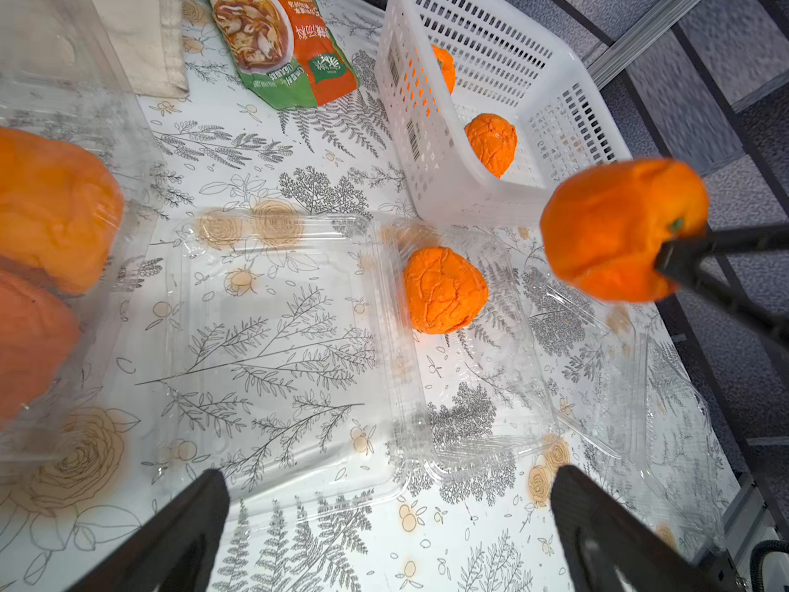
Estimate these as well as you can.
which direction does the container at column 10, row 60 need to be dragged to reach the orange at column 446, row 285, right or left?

Right.

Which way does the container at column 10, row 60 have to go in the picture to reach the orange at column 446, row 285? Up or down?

Down.

